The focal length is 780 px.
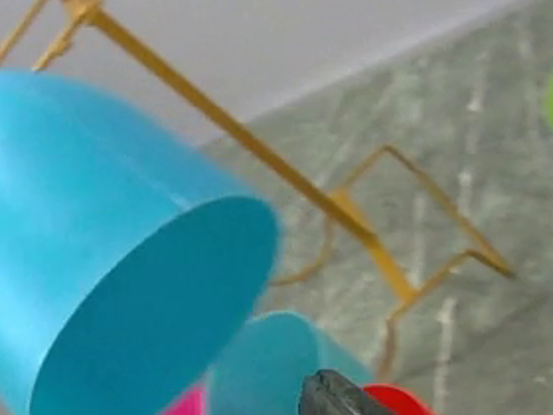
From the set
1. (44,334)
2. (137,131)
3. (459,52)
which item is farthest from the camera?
(459,52)

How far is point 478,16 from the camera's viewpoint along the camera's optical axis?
735 millimetres

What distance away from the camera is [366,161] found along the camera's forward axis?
724 mm

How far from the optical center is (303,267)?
0.704m

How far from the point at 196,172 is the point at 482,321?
407 millimetres

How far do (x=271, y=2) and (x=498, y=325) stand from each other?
0.408 metres

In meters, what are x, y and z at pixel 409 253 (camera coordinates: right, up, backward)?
(0.102, -0.038, -0.625)

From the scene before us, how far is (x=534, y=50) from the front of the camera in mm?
662

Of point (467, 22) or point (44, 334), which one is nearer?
point (44, 334)

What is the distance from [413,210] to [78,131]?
49.6 centimetres

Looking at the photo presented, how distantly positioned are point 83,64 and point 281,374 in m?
0.572

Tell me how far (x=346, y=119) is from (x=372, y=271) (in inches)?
7.78

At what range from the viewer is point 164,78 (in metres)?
0.469

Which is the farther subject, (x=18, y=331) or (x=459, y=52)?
(x=459, y=52)

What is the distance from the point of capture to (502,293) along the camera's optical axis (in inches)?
21.55

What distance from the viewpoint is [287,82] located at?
880 mm

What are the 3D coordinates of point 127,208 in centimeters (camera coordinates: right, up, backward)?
(-3.1, 0.0, -16.2)

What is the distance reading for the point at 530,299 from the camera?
20.90 inches

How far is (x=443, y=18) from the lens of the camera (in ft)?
2.488

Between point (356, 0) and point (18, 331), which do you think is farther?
point (356, 0)

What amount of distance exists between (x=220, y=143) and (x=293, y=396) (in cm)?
51.6

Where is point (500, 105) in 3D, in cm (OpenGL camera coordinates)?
(17.4, 7.8, -65.1)

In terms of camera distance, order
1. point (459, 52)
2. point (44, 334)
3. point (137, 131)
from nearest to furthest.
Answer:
point (44, 334) → point (137, 131) → point (459, 52)
